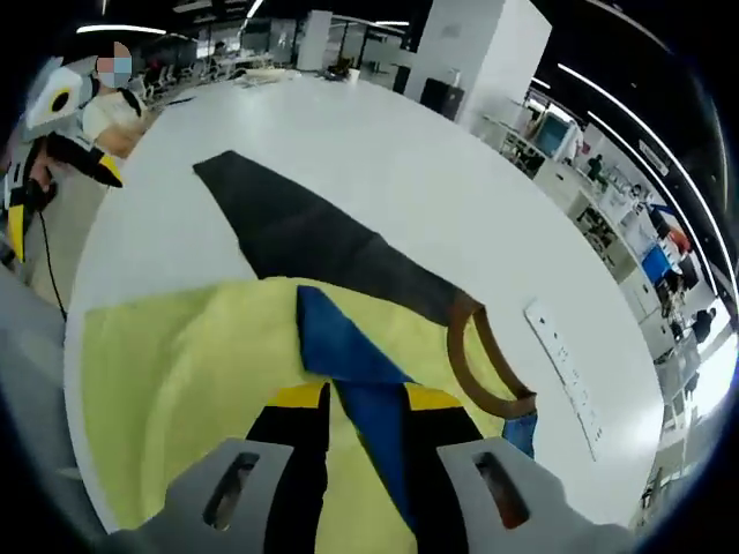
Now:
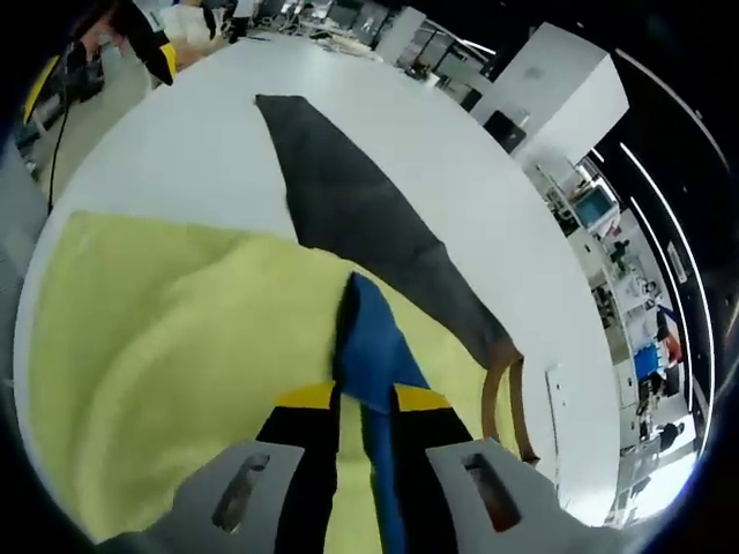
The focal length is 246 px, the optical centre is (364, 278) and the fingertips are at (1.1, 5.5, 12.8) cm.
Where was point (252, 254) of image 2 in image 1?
[224, 297]
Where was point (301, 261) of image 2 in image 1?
[260, 292]
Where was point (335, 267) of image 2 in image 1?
[286, 287]
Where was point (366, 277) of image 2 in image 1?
[311, 286]
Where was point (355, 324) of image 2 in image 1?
[306, 326]
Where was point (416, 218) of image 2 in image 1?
[350, 222]
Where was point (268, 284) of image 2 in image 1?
[240, 317]
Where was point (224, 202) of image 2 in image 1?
[194, 265]
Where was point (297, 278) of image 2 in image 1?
[260, 304]
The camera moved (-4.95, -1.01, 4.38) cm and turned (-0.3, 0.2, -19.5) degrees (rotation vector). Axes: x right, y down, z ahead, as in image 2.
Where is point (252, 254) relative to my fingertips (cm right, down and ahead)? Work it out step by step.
Match in image 1: (224, 297)
Lens distortion: too large to triangulate
Depth by eye ≈ 14.0 cm
Right of the camera ≈ -6.9 cm
Down from the camera ≈ -1.5 cm
Offset = (right, down, depth) - fingertips = (-6.9, -1.5, 14.0) - (1.1, 5.5, 12.8) = (-8.0, -7.0, 1.2) cm
Between the fingers? no
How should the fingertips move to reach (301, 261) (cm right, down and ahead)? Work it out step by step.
Match in image 1: (260, 292)
Lens distortion: too large to triangulate
Depth by eye ≈ 15.3 cm
Right of the camera = (x - centre x) × depth / focal length = (301 - 364) × 15.3 / 246 = -3.9 cm
Down from the camera = (y - centre y) × depth / focal length = (261 - 278) × 15.3 / 246 = -1.1 cm
Offset = (right, down, depth) - fingertips = (-3.9, -1.1, 15.3) - (1.1, 5.5, 12.8) = (-5.0, -6.6, 2.5) cm
Between the fingers? no
